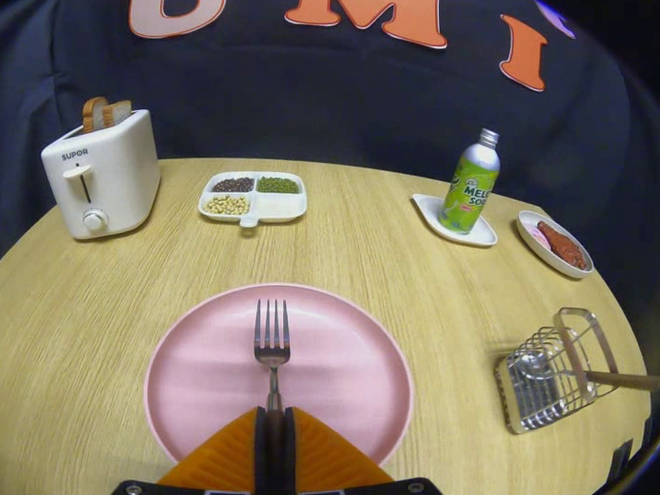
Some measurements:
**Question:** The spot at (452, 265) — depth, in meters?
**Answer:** 0.40

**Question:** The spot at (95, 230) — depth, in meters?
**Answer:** 0.31

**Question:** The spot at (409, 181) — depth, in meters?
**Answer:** 0.63

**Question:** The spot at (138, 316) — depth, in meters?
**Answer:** 0.25

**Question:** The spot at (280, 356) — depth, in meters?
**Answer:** 0.19

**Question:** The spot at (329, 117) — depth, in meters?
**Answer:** 0.64

